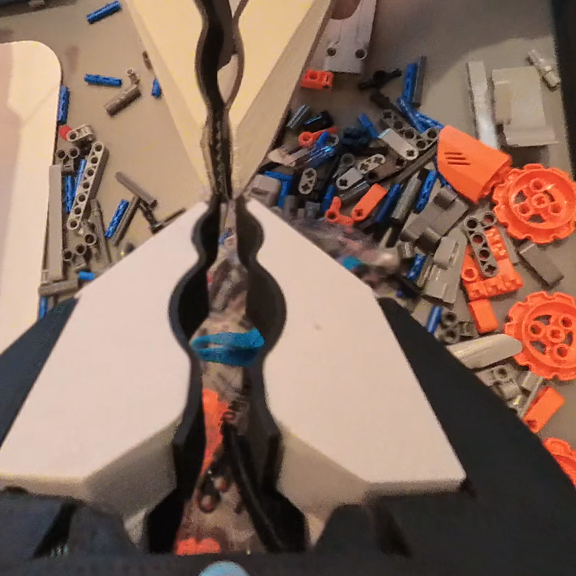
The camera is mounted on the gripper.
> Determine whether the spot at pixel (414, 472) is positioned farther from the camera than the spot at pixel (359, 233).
no
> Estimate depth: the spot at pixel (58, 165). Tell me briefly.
27.1 centimeters.
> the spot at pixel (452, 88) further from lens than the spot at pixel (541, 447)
yes
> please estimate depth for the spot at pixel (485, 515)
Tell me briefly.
6.6 centimeters from the camera.
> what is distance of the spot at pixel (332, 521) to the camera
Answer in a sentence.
The camera is 6.2 centimeters from the spot at pixel (332, 521).
